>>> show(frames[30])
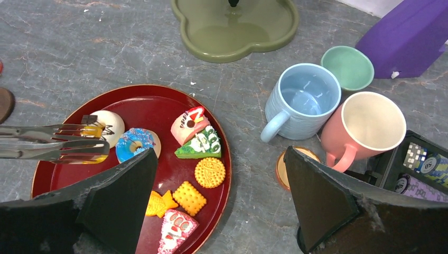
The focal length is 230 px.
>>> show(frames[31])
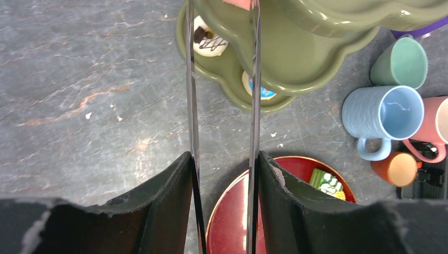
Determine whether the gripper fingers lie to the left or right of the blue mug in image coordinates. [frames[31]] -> Left
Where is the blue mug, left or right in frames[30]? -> Right
